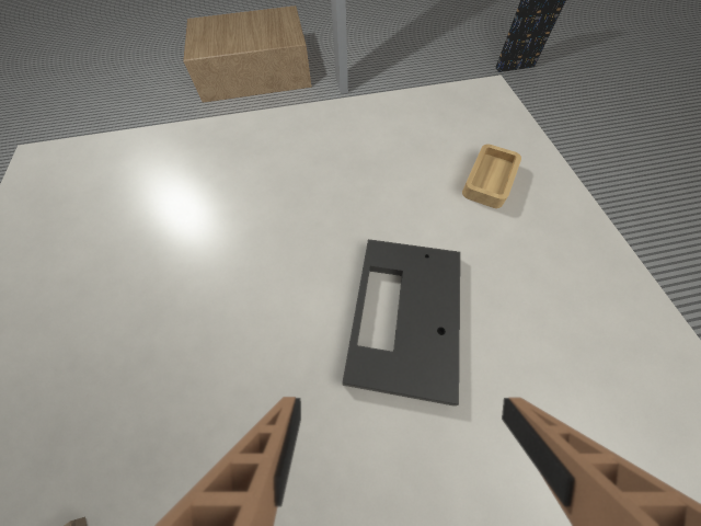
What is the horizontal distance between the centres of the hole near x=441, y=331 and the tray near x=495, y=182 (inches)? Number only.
7.4
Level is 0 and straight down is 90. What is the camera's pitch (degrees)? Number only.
61
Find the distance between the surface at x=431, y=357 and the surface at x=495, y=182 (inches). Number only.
8.1
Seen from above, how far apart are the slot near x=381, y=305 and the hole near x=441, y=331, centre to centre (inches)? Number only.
2.0
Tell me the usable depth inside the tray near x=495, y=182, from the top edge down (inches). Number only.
0.4
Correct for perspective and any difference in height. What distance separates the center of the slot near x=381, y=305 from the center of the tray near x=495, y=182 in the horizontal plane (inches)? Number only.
7.7
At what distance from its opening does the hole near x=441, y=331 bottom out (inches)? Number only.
0.3
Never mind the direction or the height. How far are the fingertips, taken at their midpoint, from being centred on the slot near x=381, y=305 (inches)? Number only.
3.5
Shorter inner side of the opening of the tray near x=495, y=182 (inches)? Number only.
1.3
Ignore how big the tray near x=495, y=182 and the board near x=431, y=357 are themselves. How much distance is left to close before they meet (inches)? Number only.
2.9
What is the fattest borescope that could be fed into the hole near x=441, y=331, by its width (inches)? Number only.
0.3
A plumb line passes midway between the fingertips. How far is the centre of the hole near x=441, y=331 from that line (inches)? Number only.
3.3
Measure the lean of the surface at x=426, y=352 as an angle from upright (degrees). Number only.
90
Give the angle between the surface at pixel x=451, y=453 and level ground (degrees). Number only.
0
